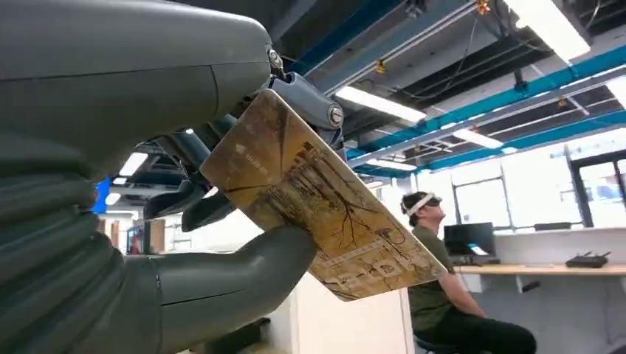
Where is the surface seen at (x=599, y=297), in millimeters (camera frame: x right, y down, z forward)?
(1654, 699, 1837)

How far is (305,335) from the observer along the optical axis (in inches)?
14.19

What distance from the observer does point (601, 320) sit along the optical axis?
181.2cm

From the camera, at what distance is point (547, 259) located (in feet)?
7.121

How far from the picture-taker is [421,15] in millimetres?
2351

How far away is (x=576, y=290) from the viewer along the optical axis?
1916 millimetres

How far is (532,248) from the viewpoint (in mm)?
2259

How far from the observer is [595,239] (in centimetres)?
201.2

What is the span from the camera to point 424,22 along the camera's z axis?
233.2 centimetres

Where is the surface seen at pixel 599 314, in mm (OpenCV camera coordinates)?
(1642, 793, 1824)
